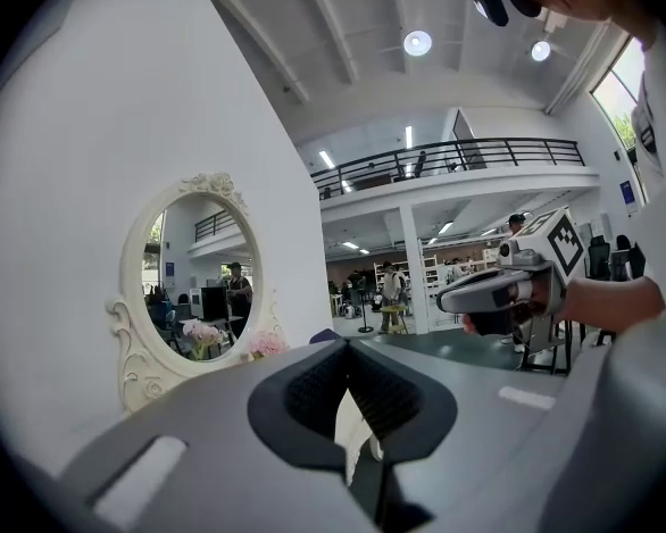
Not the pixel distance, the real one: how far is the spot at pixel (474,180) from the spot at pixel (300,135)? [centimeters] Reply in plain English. Straight-line distance, the spot at pixel (474,180) to the spot at pixel (300,135): 410cm.
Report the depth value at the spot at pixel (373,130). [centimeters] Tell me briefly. The depth of the spot at pixel (373,130) is 360cm.
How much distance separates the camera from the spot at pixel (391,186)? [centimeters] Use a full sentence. Looking through the camera, the spot at pixel (391,186) is about 282cm away.
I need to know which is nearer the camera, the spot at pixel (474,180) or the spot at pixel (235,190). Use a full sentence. For the spot at pixel (474,180) versus the spot at pixel (235,190), closer to the camera is the spot at pixel (235,190).
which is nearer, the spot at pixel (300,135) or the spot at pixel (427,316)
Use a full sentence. Of the two, the spot at pixel (300,135) and the spot at pixel (427,316), the one nearest the camera is the spot at pixel (427,316).
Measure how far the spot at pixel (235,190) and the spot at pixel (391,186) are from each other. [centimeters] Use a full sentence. Going straight from the spot at pixel (235,190) to the spot at pixel (391,186) covers 287cm.
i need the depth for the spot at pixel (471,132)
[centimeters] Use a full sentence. The camera sees the spot at pixel (471,132) at a depth of 248cm.
